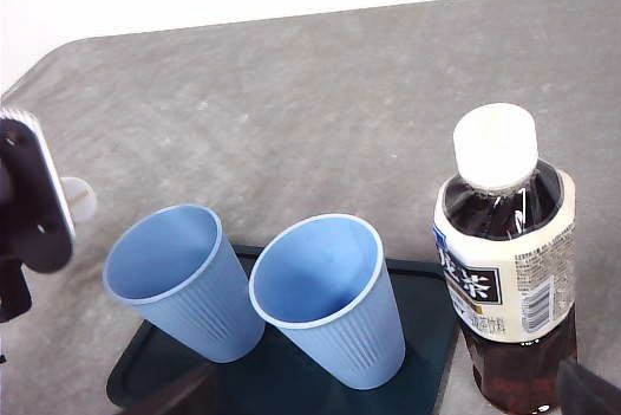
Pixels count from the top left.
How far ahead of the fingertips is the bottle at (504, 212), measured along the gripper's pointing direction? Roughly 9.7 centimeters
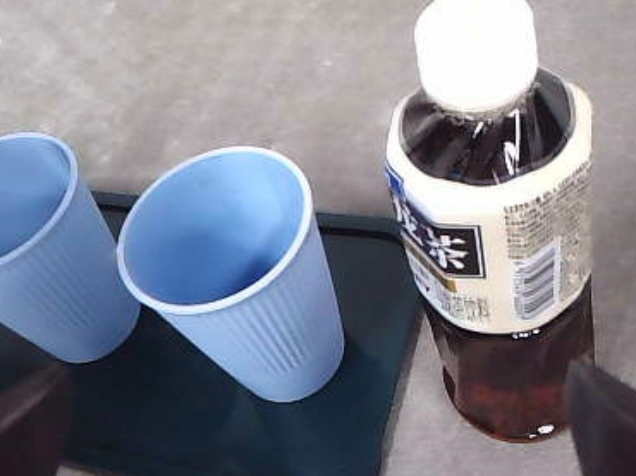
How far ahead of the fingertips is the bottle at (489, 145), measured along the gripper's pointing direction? Roughly 9.7 centimeters
